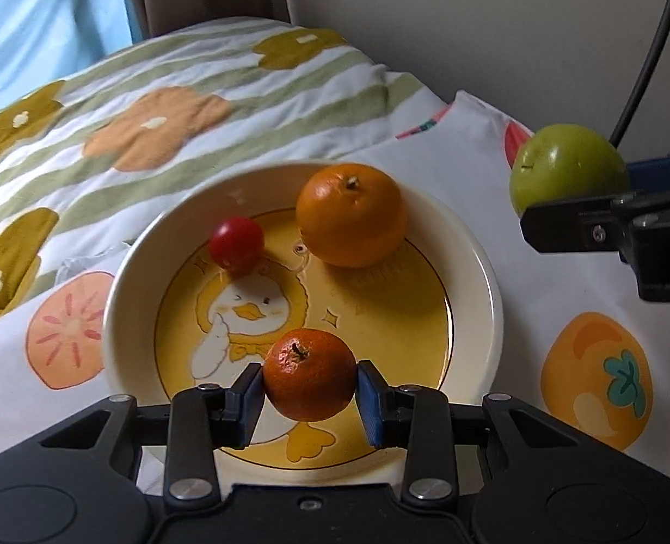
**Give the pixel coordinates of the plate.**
(481, 278)

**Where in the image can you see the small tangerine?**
(308, 375)

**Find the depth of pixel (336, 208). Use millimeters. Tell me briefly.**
I'd say 204 millimeters.

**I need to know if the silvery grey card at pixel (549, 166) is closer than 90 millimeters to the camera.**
I can't see the silvery grey card here.

